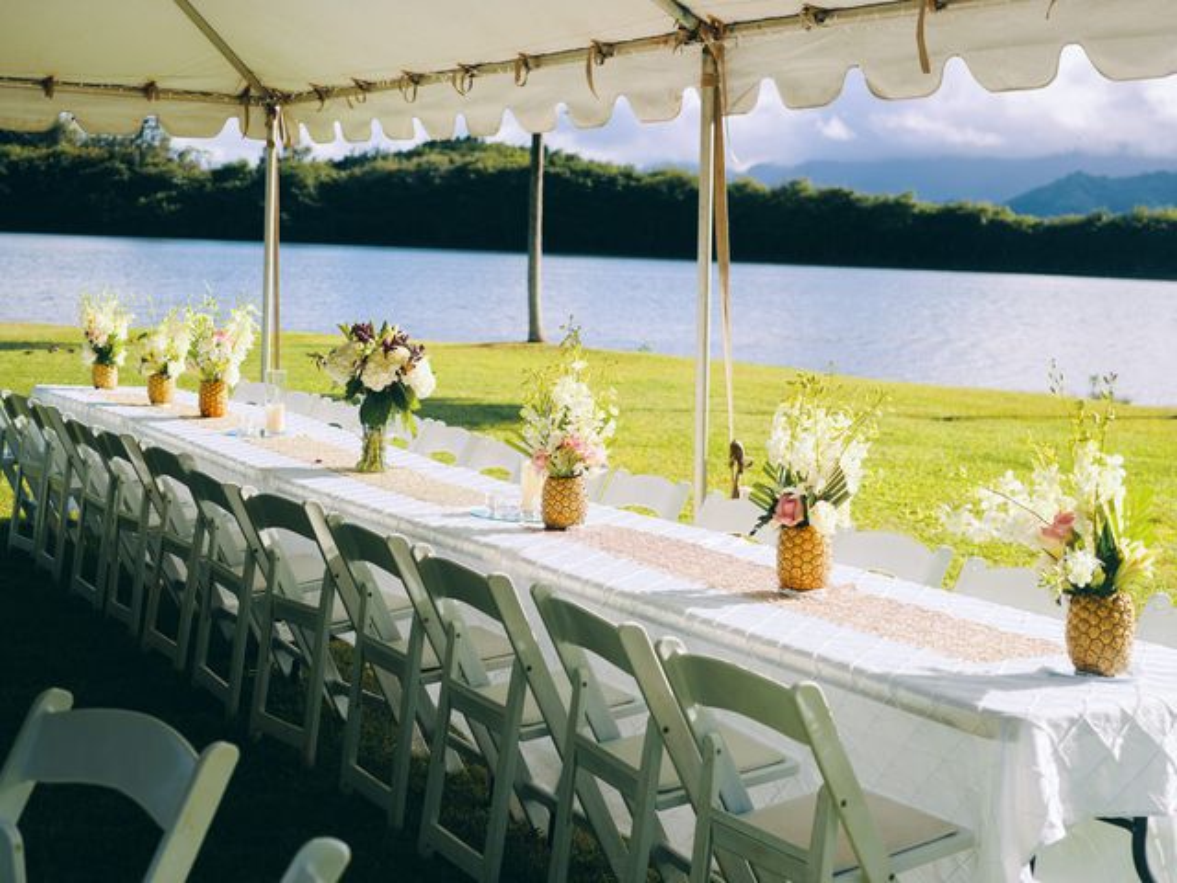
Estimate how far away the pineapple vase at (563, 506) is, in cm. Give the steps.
Edge pixels: (563, 476), (563, 531)
Physical size ~ 17.7 cm
Apparent size = 531 - 476 = 55 px
Focal length ~ 1320 px
Depth = focal length * physical size / apparent size = 1320 * 17.7 / 55 = 424.8 cm
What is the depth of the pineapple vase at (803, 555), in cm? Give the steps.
Edge pixels: (803, 525), (803, 593)
Physical size ~ 17.9 cm
Apparent size = 593 - 525 = 68 px
Depth = focal length * physical size / apparent size = 1320 * 17.9 / 68 = 347.5 cm
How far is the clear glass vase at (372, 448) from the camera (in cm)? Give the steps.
Edge pixels: (370, 428), (370, 473)
Physical size ~ 18.5 cm
Apparent size = 473 - 428 = 45 px
Depth = focal length * physical size / apparent size = 1320 * 18.5 / 45 = 542.7 cm
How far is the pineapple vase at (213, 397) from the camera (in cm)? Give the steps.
Edge pixels: (213, 380), (213, 419)
Physical size ~ 20.0 cm
Apparent size = 419 - 380 = 39 px
Depth = focal length * physical size / apparent size = 1320 * 20.0 / 39 = 676.9 cm
